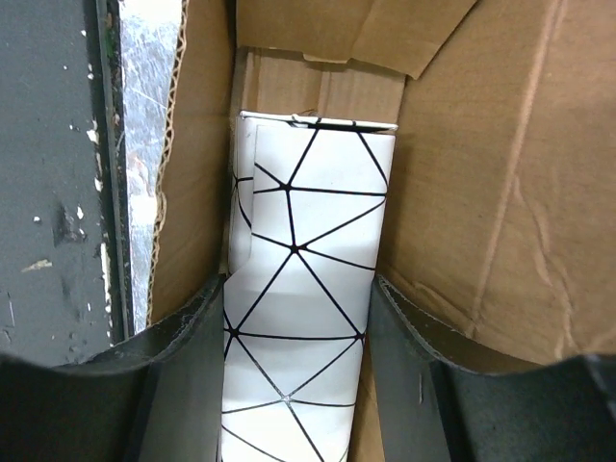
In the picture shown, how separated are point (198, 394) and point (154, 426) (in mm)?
27

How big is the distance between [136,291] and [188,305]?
2.70 inches

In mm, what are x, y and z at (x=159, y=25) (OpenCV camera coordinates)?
(-53, -75, 135)

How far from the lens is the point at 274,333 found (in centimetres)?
13.0

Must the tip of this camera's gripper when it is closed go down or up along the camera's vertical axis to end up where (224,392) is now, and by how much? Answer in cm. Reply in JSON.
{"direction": "down", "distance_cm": 3.7}

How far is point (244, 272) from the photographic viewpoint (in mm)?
126

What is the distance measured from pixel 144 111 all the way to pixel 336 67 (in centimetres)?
7.4

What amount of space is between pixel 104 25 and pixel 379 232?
0.398ft

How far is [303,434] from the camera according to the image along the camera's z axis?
0.141 m

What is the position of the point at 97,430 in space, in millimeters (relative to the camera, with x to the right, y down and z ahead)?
(-30, 29, 54)

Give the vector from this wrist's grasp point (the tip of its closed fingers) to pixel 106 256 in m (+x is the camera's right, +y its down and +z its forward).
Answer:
(-0.082, -0.010, 0.009)

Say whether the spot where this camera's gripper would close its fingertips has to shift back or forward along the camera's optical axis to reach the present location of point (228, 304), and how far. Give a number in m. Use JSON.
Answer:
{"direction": "back", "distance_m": 0.021}

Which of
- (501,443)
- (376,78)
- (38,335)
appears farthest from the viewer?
(38,335)

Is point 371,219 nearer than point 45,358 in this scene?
Yes

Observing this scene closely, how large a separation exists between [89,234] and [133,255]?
0.062ft

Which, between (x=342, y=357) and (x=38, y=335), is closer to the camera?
(x=342, y=357)

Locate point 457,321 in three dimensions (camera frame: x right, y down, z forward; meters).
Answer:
(0.044, 0.026, 0.108)

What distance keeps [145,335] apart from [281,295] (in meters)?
0.049

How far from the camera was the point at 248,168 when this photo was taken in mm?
120

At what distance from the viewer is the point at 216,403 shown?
11.0 centimetres

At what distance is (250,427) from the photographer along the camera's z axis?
0.139 metres

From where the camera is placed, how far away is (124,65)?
13.7cm

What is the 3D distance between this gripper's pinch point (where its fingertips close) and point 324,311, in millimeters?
22

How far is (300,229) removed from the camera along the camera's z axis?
0.122 metres

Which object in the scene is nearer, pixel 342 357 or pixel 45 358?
pixel 342 357

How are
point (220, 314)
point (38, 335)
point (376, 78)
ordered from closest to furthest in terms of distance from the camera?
point (220, 314), point (376, 78), point (38, 335)

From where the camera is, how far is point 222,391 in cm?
12.3
